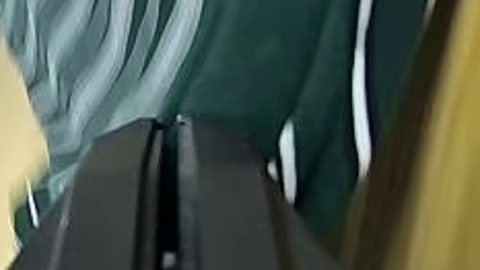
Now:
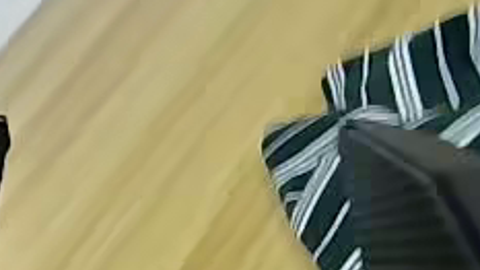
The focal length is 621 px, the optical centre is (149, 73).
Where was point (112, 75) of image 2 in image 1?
out of view
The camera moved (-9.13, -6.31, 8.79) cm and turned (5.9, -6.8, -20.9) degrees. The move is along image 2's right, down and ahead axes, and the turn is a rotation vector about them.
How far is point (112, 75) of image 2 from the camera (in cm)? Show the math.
Match in image 1: out of view, so can't triangulate
Estimated depth: about 50.8 cm
